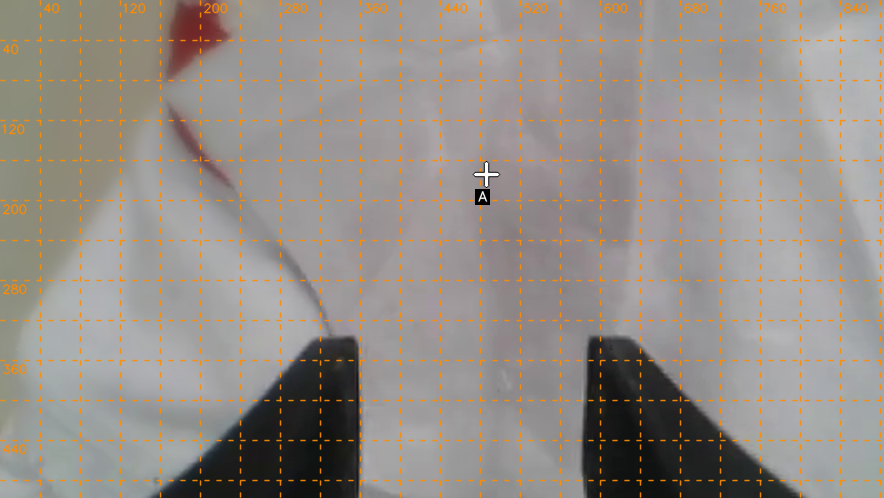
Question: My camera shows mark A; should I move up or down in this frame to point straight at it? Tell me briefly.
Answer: Direction: up.

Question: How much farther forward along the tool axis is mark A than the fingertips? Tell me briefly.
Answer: It's 4.8 centimetres.

